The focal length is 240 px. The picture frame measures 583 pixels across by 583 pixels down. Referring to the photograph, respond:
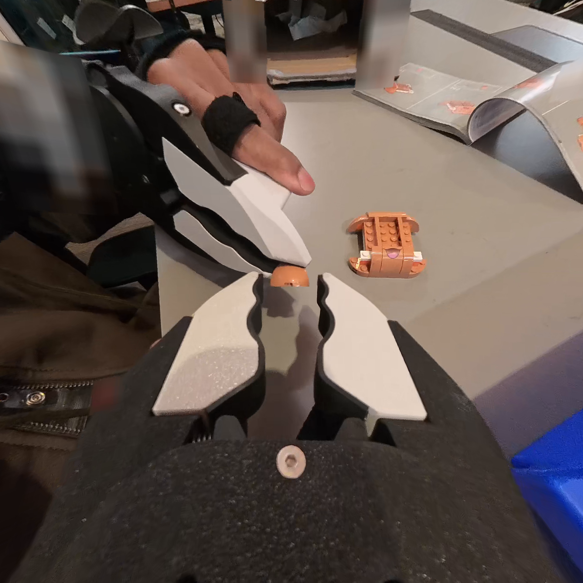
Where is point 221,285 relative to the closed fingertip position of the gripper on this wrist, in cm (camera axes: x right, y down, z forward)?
(-6.2, 0.4, 7.4)

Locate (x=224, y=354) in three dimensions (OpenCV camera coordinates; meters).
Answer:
(-0.021, 0.020, 0.078)

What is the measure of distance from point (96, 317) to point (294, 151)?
0.28m

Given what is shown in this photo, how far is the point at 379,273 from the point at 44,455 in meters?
0.25

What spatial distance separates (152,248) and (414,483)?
415 mm

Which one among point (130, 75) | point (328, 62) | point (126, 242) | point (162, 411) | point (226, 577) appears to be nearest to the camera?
point (226, 577)

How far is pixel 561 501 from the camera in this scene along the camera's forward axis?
9.6cm

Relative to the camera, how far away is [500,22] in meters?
0.46

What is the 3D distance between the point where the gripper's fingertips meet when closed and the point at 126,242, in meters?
0.36

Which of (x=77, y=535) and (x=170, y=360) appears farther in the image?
(x=170, y=360)

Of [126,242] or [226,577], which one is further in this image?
[126,242]

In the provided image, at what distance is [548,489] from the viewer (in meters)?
0.10

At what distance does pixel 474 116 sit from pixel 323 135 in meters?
0.17

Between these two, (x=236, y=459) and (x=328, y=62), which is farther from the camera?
(x=328, y=62)

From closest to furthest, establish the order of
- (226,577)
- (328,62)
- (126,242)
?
(226,577)
(126,242)
(328,62)

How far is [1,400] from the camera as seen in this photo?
0.439 feet

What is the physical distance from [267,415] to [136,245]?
0.34 m

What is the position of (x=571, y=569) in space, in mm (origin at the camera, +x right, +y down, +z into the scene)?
(136, 135, 119)

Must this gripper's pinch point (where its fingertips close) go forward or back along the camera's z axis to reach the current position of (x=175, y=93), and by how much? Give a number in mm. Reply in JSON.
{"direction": "back", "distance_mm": 31}

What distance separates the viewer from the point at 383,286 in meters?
0.20

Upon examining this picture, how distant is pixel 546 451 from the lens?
0.395 feet

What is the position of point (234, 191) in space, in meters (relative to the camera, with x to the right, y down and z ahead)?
(-0.027, -0.048, 0.117)

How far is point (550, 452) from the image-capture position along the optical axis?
4.61 inches

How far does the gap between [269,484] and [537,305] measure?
0.786ft

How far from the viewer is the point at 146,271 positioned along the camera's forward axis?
356mm

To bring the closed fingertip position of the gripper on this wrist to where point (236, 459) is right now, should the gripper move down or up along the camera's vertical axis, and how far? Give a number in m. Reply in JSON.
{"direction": "down", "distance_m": 0.043}

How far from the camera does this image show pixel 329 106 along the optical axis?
359 millimetres
